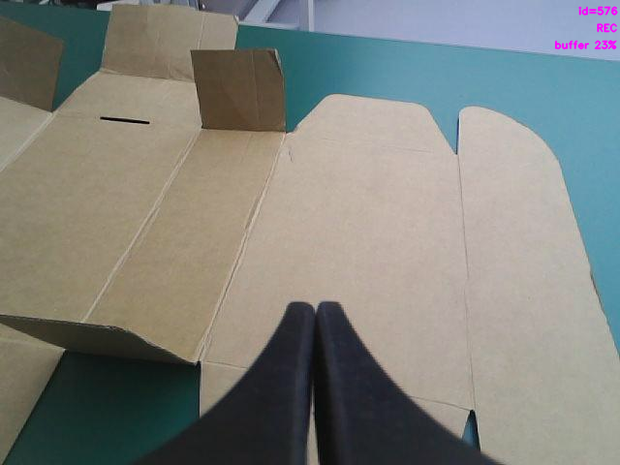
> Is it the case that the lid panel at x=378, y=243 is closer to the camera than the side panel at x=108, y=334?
No.
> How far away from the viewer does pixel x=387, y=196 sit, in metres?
Roughly 0.448 m.
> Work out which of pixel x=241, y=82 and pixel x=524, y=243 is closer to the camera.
Pixel x=524, y=243.
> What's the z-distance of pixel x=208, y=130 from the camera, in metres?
Roughly 0.525 m.
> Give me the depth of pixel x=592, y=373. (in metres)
Roughly 0.324 m.
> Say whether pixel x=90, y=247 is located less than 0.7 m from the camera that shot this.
Yes.
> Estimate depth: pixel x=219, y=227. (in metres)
Roughly 0.422 m.
